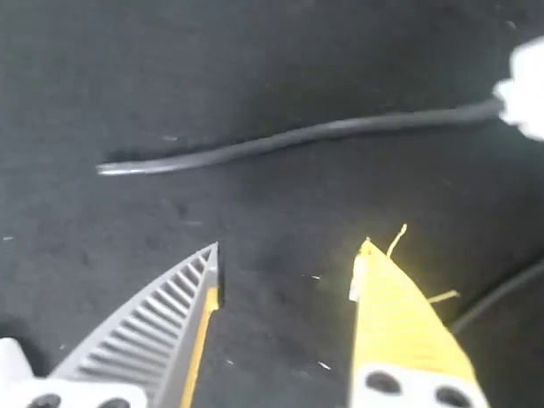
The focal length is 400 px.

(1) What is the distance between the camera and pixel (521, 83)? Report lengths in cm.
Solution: 12.2 cm
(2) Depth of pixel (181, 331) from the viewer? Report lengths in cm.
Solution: 8.9 cm
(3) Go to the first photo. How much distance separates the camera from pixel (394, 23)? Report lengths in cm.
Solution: 12.7 cm
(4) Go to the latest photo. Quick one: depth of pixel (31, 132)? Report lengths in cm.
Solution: 13.4 cm
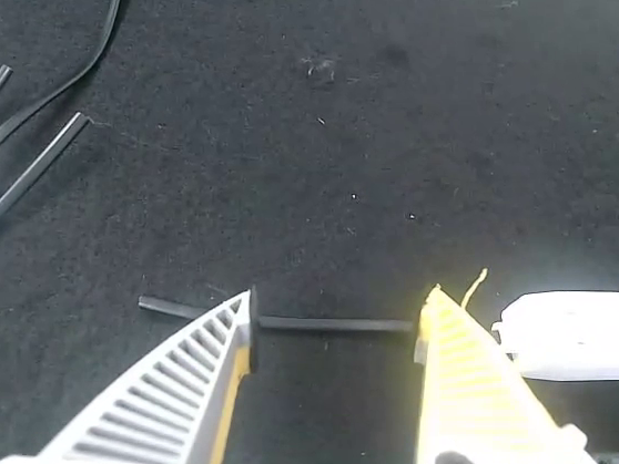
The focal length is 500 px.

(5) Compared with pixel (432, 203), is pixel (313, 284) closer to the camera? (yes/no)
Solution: yes
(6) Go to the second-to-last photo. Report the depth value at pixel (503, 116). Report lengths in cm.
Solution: 13.5 cm
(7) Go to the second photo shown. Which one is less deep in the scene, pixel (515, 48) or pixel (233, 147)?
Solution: pixel (233, 147)
